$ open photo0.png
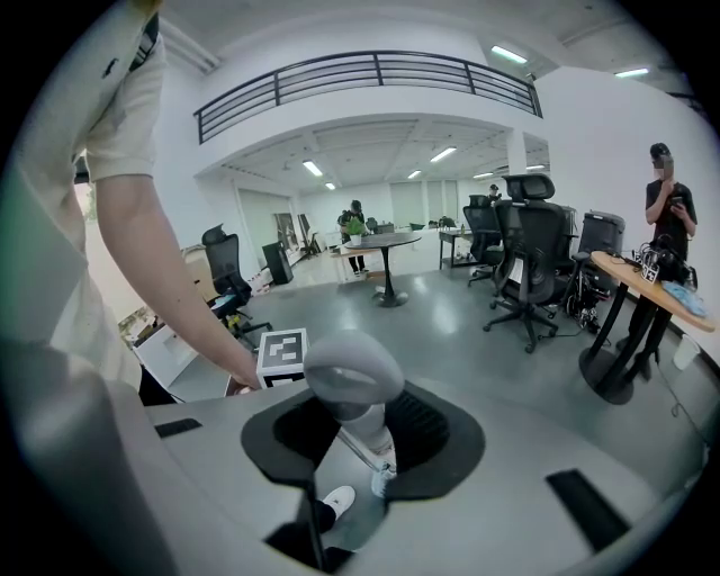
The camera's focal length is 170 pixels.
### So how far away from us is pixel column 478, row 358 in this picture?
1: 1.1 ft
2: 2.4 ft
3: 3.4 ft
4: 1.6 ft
3

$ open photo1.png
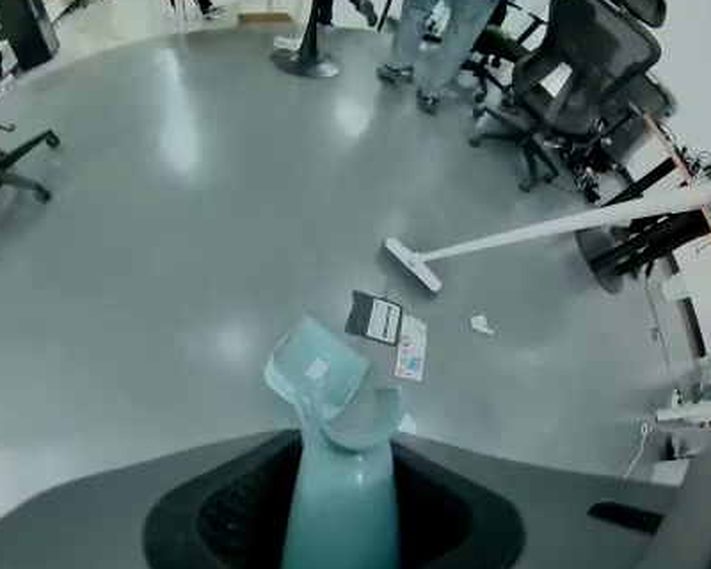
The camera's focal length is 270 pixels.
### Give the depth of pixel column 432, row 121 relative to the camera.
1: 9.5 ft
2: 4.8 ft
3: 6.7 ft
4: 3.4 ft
2

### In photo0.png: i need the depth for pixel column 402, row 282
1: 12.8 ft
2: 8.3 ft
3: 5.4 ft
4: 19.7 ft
2

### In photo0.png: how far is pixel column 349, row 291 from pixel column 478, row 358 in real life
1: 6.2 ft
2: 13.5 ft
1

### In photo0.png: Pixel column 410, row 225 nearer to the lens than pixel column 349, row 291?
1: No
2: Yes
1

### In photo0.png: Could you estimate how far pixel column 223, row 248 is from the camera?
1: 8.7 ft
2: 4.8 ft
2

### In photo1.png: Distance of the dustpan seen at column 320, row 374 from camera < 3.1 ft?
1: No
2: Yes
2

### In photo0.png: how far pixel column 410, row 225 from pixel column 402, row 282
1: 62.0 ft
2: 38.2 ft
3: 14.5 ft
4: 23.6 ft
3

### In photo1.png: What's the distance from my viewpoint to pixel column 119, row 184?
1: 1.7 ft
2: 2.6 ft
2

